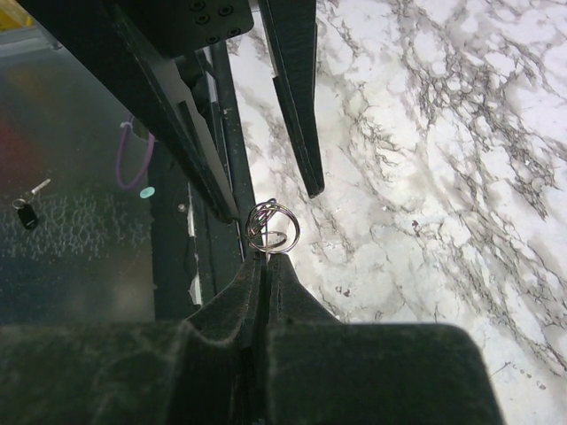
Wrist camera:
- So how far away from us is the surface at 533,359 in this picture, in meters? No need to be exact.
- Around 0.39 meters
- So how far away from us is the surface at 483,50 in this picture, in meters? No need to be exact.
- Around 0.60 meters
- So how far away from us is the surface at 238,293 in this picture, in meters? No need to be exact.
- Around 0.10 meters
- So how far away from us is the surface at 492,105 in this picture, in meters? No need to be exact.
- Around 0.55 meters
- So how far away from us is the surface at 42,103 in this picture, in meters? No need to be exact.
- Around 0.63 meters
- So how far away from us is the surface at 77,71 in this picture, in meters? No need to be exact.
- Around 0.66 meters
